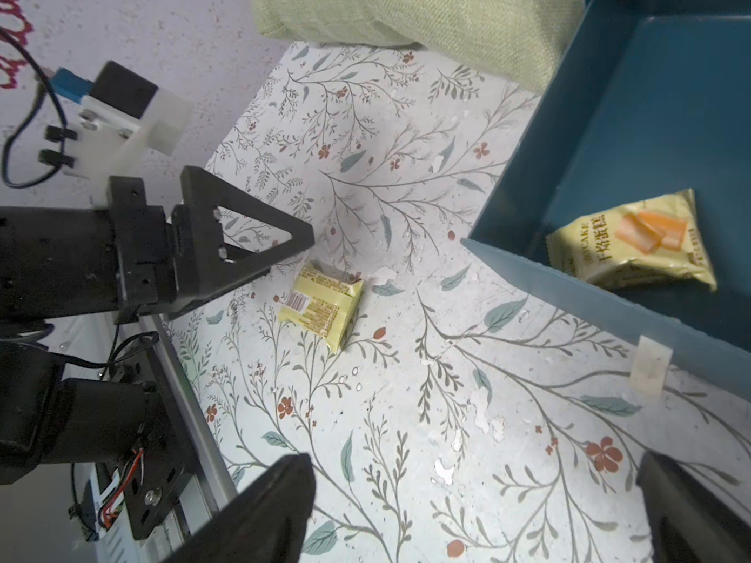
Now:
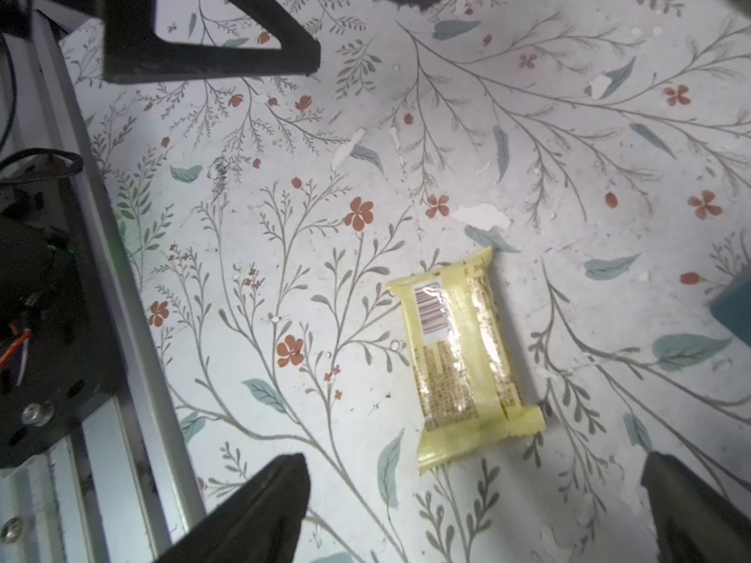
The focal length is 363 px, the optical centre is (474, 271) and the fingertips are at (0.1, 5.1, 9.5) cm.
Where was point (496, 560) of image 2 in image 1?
[412, 491]
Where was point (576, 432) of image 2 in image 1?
[447, 393]
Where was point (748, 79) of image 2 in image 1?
[520, 122]
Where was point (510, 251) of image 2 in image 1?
[399, 292]
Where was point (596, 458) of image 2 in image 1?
[460, 405]
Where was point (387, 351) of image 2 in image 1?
[337, 385]
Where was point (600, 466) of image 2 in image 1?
[463, 409]
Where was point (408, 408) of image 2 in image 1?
[353, 416]
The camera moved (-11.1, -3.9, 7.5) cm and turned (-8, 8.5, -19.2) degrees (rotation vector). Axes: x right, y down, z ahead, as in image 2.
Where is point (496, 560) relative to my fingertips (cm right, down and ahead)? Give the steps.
Same point in image 1: (412, 491)
Lens distortion: small
Corrected for the turn = (412, 491) rotated by (8, -8.5, 19.2) degrees = (301, 396)
Parallax in x = 301 - 496 = -195 px
Pixels from centre = 301 - 474 = -173 px
Depth = (focal length * move right - pixels from centre * move ahead) / parallax = (363 * (-11.1) - (-173) * 7.5) / (-195) = (-4029.3 - (-1297.5)) / (-195) = -2731.8 / (-195) = 14.0 cm
Right of the camera ≈ 0.9 cm
Down from the camera ≈ 10.4 cm
Offset = (right, down, depth) - fingertips = (0.9, 10.4, 14.0) - (0.1, 5.1, 9.5) = (0.8, 5.3, 4.5) cm
Between the fingers? no
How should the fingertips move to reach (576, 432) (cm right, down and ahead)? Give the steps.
Same point in image 1: (447, 393)
Lens distortion: small
Corrected for the turn = (447, 393) rotated by (8, -8.5, 19.2) degrees = (364, 318)
Parallax in x = 364 - 576 = -212 px
Pixels from centre = 364 - 474 = -110 px
Depth = (focal length * move right - pixels from centre * move ahead) / parallax = (363 * (-11.1) - (-110) * 7.5) / (-212) = (-4029.3 - (-825)) / (-212) = -3204.3 / (-212) = 15.1 cm
Right of the camera ≈ 4.2 cm
Down from the camera ≈ 6.3 cm
Offset = (right, down, depth) - fingertips = (4.2, 6.3, 15.1) - (0.1, 5.1, 9.5) = (4.1, 1.2, 5.6) cm
Between the fingers? no
